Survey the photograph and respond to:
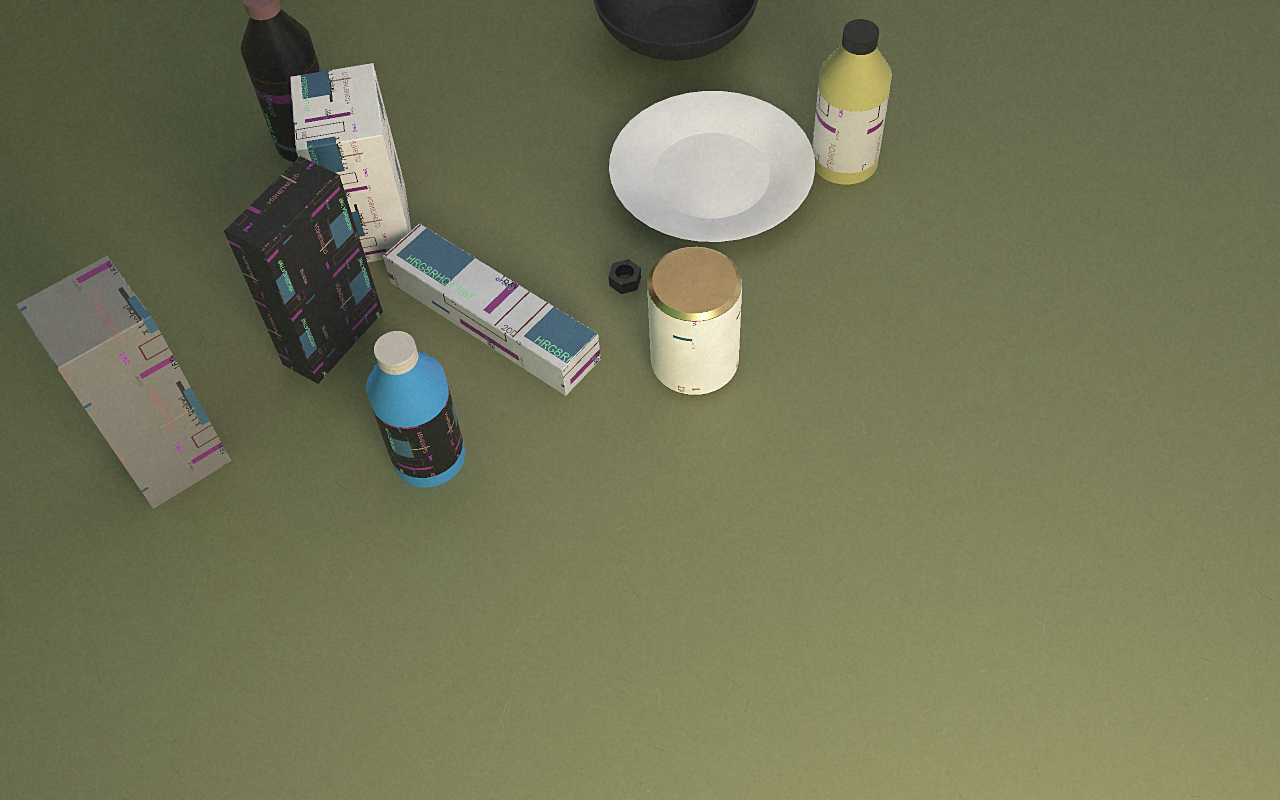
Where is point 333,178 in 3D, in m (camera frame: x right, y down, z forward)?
(-0.235, -0.170, 1.031)

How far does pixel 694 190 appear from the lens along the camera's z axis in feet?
4.069

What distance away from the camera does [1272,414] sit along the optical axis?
1088 millimetres

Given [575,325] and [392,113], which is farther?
[392,113]

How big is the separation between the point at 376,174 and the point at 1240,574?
2.469 feet

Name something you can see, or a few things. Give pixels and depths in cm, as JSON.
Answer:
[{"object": "plate", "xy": [712, 166], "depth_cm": 125.6}, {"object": "bottle", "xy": [273, 65], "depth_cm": 118.3}]

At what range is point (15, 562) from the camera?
3.455 ft

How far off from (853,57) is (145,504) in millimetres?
691

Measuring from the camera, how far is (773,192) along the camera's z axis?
1231mm

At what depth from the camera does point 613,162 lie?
48.93 inches

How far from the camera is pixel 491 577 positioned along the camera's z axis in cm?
103.1

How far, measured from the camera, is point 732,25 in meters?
1.350

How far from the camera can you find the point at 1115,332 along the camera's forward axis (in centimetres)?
113.9

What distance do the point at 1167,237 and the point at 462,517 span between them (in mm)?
667

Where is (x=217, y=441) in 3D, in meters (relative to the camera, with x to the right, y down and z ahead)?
(-0.336, 0.033, 1.070)

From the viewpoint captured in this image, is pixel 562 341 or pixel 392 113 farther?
pixel 392 113

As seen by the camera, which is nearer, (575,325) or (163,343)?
(163,343)

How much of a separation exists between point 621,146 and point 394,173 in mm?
226
